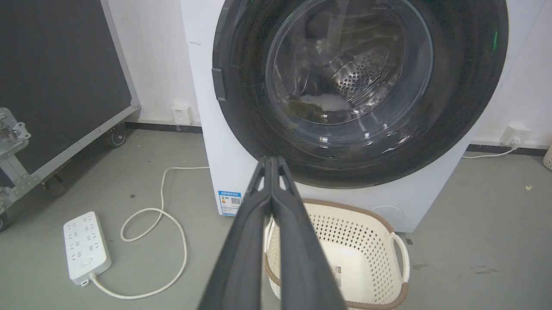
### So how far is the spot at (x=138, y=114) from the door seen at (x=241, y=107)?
Around 103.2 cm, point to point.

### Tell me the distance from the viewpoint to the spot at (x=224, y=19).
Looks like 34.8 cm.

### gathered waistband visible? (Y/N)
N.

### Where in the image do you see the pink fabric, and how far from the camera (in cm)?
I don't see any pink fabric in this image.

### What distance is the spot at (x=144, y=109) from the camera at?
Its depth is about 115.8 cm.

